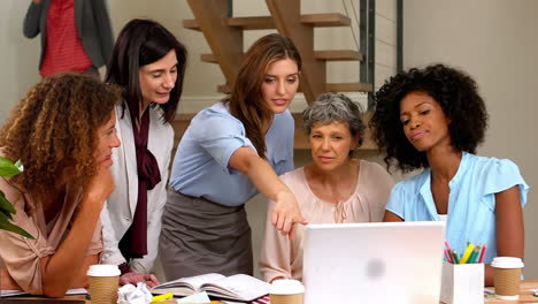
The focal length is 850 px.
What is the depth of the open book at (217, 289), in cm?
215.0
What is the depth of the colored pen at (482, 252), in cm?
206.6
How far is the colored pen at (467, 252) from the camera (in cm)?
204.5
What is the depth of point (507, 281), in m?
2.115
